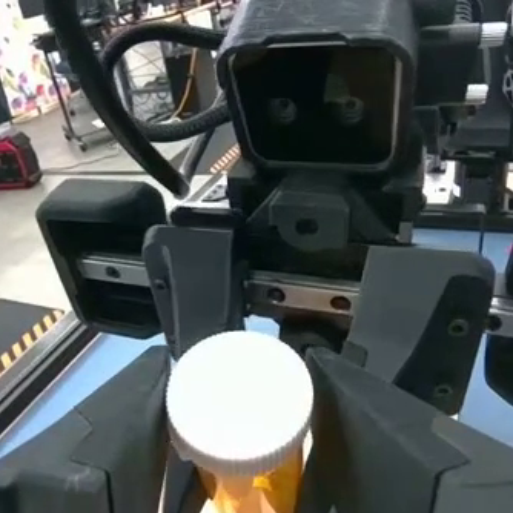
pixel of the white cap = x=237, y=403
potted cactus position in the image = no potted cactus in view
